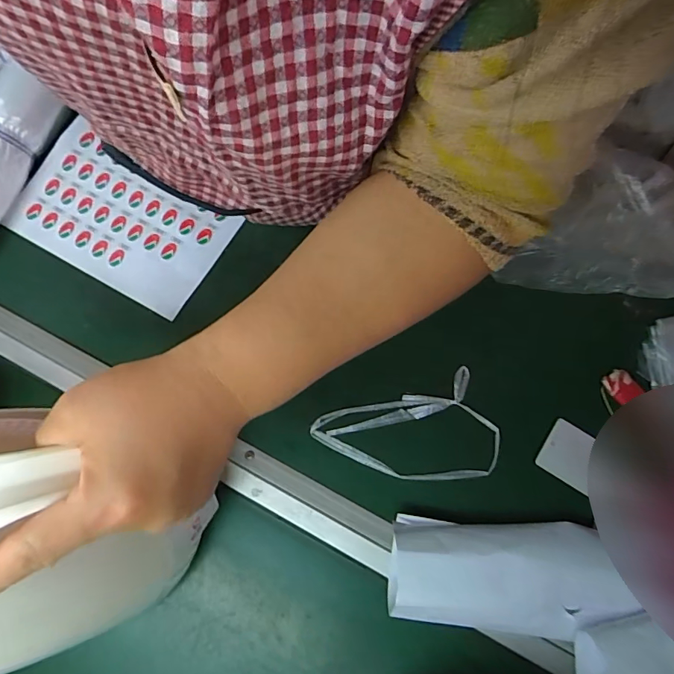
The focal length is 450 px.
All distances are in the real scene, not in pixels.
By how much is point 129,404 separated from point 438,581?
0.277 metres

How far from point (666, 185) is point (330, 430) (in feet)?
1.180

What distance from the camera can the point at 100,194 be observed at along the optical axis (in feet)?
1.626

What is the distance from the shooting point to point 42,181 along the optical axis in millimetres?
501

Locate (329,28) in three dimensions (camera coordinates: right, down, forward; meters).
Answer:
(-0.003, -0.131, 0.194)

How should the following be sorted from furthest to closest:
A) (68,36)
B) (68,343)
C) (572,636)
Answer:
1. (68,343)
2. (572,636)
3. (68,36)

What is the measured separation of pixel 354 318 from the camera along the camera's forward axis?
9.29 inches

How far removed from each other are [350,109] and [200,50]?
0.085 meters

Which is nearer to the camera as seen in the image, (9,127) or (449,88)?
(449,88)

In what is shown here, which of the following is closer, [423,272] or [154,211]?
[423,272]

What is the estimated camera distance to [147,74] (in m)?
0.244

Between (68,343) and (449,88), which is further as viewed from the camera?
(68,343)

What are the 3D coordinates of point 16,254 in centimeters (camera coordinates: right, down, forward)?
(-33.9, -8.7, 48.0)

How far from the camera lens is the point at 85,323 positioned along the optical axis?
1.507 feet

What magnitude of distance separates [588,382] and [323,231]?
0.336 m

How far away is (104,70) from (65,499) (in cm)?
22.1

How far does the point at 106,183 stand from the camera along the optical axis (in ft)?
1.632

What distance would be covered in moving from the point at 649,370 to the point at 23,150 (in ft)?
2.222

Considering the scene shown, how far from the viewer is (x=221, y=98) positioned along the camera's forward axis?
0.641ft

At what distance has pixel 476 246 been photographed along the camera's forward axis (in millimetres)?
259

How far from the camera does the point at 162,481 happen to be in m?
0.197

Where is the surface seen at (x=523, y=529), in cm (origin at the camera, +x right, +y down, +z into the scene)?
(15.4, 15.9, 37.6)

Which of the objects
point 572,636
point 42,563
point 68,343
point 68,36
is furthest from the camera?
point 68,343
